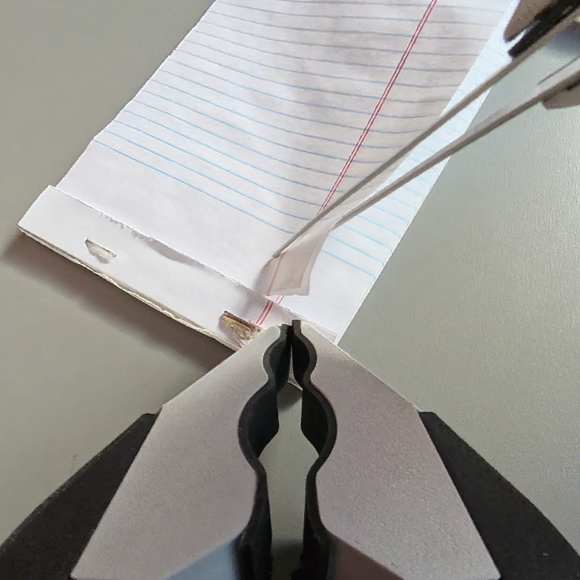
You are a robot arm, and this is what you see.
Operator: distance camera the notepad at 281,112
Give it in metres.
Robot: 0.202 m.
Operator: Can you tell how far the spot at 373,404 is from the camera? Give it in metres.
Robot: 0.095 m.
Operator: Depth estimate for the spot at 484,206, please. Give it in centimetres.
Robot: 17.7 cm.
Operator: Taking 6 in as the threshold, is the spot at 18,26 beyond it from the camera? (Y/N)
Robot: Y.
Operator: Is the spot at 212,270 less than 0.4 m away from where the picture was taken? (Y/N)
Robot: Y.
